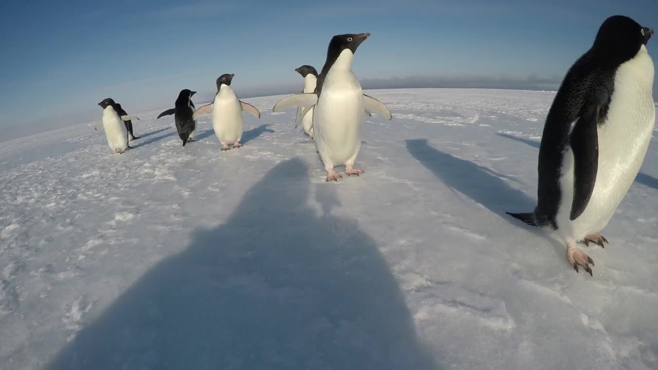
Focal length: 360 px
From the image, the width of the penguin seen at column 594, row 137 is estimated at 0.26 m.
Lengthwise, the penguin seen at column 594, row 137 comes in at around 0.62 m.
